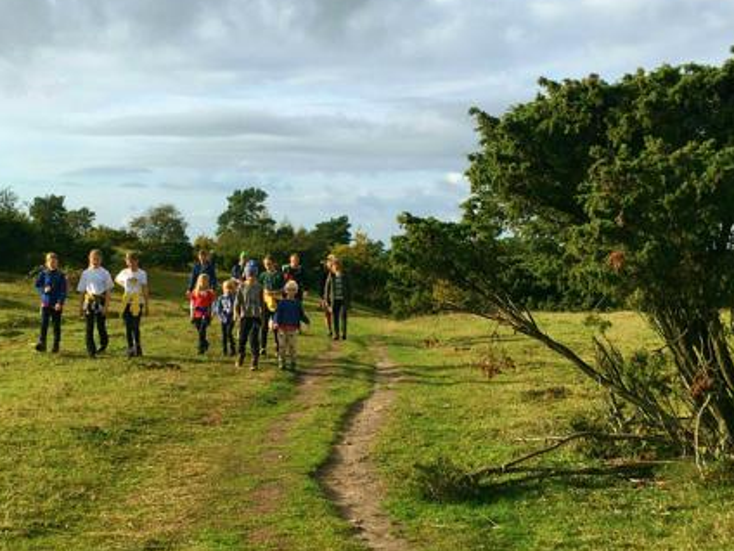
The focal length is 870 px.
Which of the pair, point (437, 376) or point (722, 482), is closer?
point (722, 482)

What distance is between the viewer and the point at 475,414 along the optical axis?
14050mm

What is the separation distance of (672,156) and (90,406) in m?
8.95

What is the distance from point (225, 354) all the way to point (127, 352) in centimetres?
211

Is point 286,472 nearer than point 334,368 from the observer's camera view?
Yes

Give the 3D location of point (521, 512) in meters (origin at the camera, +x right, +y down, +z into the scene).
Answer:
(1.61, 2.45, 8.97)

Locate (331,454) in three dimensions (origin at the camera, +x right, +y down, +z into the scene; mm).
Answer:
(-452, 2303, 11244)

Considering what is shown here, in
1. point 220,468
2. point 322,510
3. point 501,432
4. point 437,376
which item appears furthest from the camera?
point 437,376

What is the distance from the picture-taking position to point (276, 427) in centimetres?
1270

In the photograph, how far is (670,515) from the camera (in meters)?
8.48

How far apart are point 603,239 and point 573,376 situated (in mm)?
9770

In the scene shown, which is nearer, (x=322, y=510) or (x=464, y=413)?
(x=322, y=510)

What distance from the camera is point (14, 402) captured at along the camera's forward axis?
42.6 ft

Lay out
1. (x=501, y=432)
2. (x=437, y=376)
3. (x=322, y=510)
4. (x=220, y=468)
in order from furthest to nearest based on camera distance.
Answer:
(x=437, y=376)
(x=501, y=432)
(x=220, y=468)
(x=322, y=510)

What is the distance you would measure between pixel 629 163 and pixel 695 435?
11.3 ft

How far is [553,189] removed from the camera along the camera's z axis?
10352mm

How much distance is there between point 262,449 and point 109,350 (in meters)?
8.64

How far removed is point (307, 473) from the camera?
1017 cm

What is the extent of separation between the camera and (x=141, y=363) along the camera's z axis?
17.3 meters

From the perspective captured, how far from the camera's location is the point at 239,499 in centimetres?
906

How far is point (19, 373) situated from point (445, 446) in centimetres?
827

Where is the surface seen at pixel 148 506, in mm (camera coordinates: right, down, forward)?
(-2162, 2288, 8769)

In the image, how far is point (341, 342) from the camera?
23.9m
